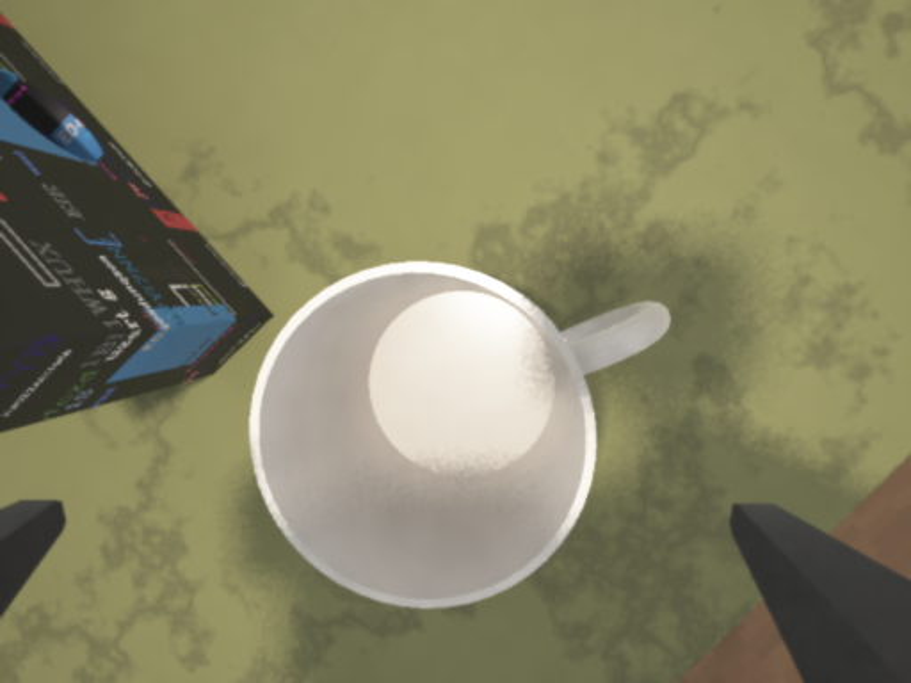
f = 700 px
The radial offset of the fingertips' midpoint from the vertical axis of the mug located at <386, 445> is 0.013 m.
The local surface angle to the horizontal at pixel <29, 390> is 90 deg.
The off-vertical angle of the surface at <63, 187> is 0 deg.
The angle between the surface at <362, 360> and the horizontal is 83 deg.
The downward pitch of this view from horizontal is 82 deg.
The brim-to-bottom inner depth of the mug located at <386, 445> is 0.105 m.
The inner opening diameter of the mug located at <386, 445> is 0.093 m.
